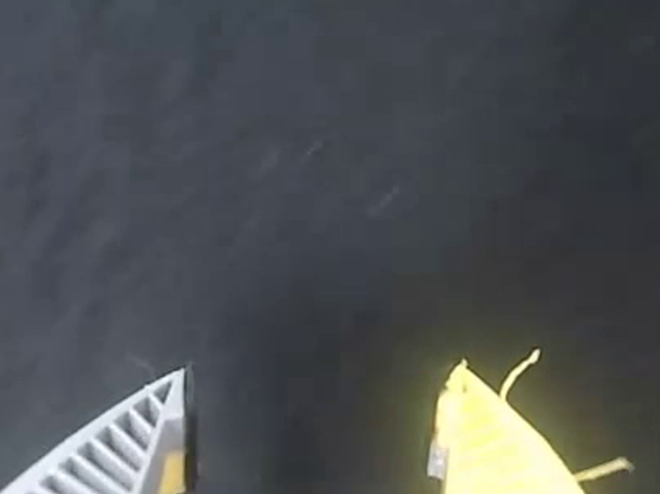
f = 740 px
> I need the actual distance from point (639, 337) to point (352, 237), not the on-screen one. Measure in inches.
2.3
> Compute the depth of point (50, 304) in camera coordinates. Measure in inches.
5.7
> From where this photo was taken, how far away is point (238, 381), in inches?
5.7
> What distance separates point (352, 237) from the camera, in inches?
5.9
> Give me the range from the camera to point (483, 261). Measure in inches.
5.9
